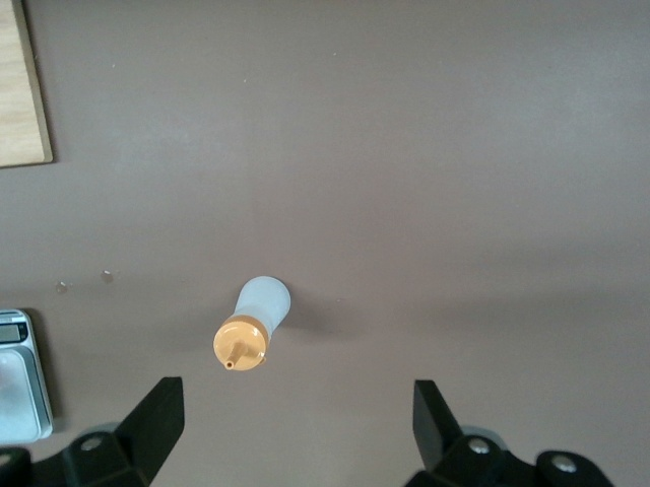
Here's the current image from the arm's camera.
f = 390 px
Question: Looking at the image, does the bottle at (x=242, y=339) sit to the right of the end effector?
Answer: No

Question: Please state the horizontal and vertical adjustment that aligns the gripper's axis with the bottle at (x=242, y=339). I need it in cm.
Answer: It's 7.1 cm left and 5.8 cm down in the gripper's frame.

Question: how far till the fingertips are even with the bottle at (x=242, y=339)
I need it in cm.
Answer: Close to 21.6 cm.

